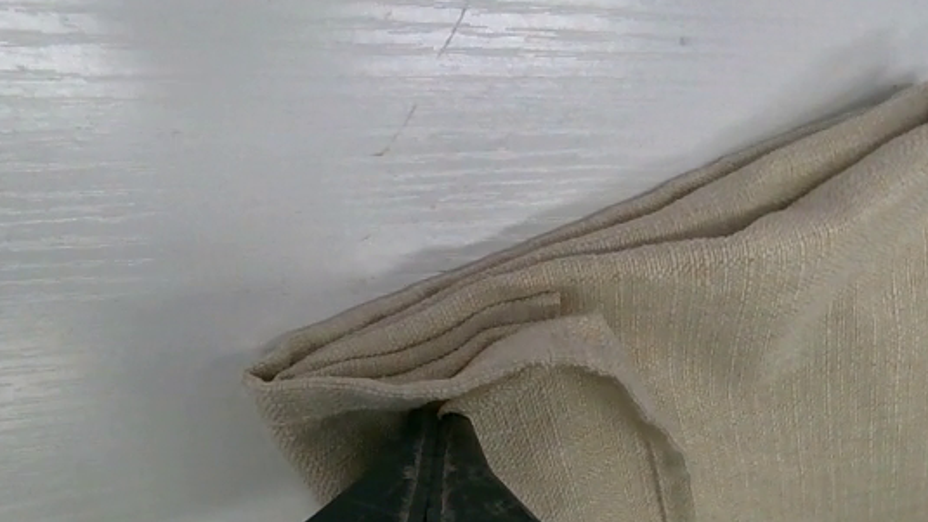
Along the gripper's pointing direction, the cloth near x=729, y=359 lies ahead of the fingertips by 2 centimeters.
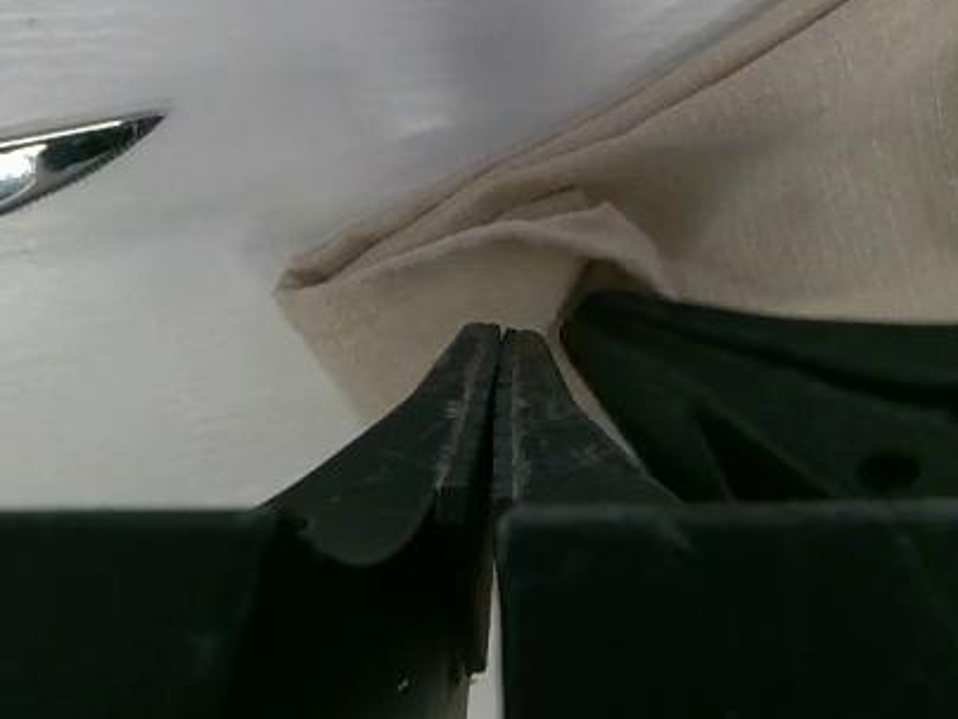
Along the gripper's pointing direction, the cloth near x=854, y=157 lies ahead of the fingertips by 7 centimeters.
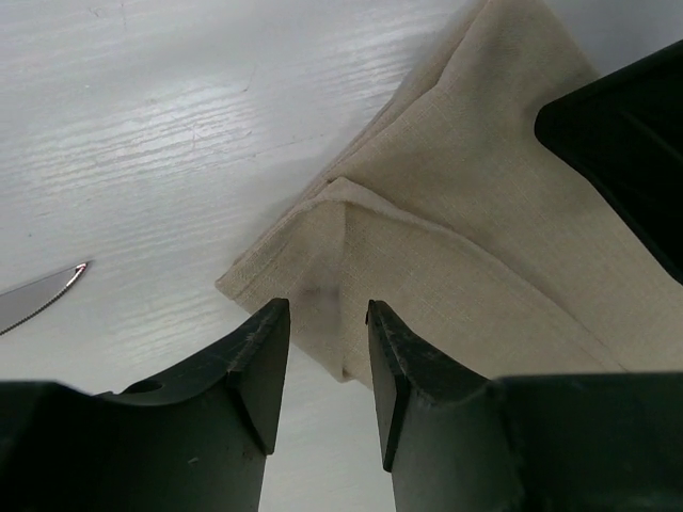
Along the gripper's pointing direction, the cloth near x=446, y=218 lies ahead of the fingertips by 5 centimeters.
